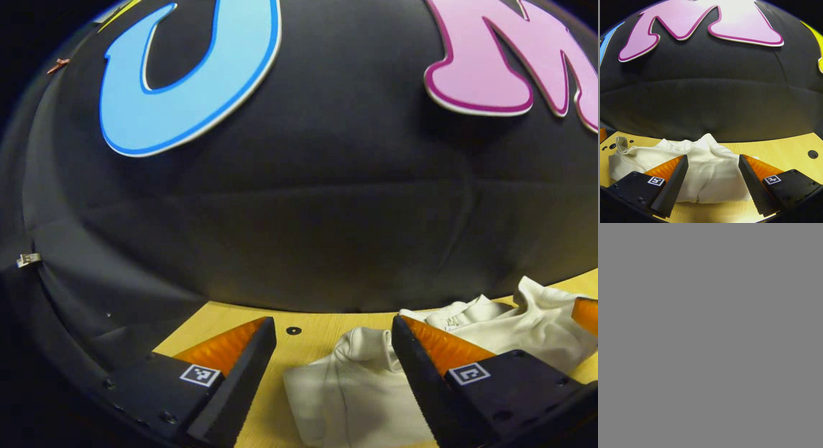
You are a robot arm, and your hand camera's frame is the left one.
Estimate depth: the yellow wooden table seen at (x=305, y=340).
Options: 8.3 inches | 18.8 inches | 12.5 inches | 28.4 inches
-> 12.5 inches
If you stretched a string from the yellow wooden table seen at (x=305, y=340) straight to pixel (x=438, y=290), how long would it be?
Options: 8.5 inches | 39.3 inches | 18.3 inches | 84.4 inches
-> 8.5 inches
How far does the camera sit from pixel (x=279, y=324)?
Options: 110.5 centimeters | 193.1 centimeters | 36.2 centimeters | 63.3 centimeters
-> 36.2 centimeters
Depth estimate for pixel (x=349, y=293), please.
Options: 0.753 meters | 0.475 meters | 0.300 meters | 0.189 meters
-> 0.300 meters
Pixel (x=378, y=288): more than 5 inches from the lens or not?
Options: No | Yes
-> Yes
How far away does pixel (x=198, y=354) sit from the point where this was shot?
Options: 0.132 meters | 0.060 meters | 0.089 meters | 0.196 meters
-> 0.089 meters
